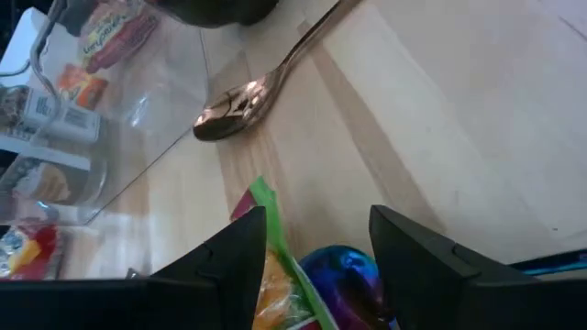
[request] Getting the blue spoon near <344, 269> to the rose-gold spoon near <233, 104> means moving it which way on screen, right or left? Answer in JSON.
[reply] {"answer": "left"}
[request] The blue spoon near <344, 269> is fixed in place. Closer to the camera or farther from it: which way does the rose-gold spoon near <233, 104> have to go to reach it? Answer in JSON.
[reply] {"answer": "closer"}
